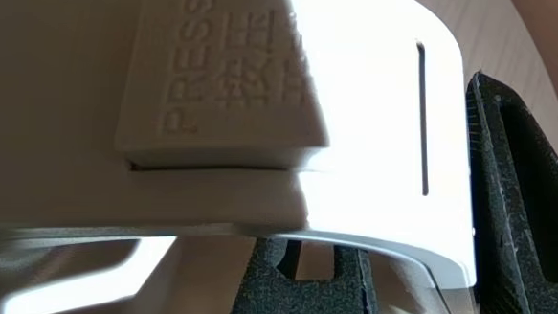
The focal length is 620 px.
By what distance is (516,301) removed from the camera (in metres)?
0.075

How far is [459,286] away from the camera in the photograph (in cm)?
8.8

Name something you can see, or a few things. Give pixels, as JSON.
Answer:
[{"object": "kettle handle", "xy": [288, 113]}]

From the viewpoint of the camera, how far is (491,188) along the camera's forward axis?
8.9cm

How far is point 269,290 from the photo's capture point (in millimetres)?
84

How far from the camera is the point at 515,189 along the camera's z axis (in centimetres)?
8.8

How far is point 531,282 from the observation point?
76 millimetres

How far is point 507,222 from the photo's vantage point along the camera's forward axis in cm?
8.3
